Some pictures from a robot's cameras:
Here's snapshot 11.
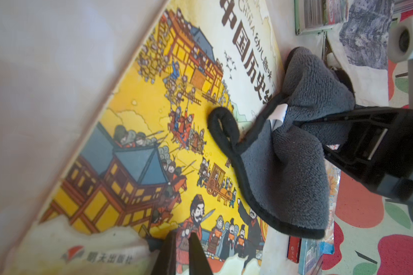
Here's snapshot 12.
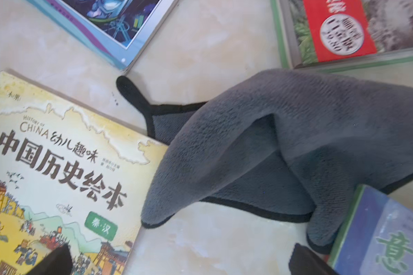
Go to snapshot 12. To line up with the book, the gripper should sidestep left.
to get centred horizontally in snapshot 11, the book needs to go left.
